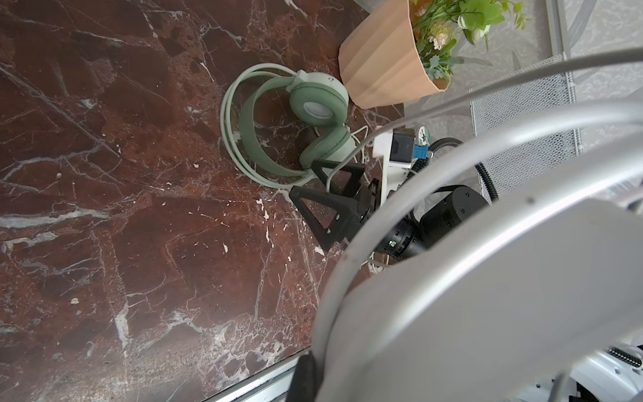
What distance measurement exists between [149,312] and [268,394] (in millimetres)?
219

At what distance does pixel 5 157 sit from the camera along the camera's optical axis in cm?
26.0

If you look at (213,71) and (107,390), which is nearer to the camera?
(107,390)

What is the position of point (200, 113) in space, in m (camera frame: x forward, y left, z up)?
(0.396, 0.169, 0.114)

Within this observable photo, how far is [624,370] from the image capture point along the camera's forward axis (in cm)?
30.6

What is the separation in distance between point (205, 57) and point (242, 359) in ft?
1.350

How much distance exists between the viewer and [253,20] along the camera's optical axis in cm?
48.0

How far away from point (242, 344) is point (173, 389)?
9.7 centimetres

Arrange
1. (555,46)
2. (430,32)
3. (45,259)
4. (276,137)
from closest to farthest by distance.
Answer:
1. (45,259)
2. (276,137)
3. (430,32)
4. (555,46)

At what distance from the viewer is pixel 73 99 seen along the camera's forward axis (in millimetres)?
300

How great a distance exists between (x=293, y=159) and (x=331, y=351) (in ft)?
1.477

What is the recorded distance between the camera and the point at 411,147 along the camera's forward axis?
310 mm

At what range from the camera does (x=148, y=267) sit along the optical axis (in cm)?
32.9

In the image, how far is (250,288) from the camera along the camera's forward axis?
42.0cm

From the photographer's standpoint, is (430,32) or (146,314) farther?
(430,32)

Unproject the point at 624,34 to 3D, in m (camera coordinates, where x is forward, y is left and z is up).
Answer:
(0.580, -0.623, 0.319)

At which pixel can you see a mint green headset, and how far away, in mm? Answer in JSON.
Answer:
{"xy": [317, 107], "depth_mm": 491}

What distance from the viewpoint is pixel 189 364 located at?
34.9 cm
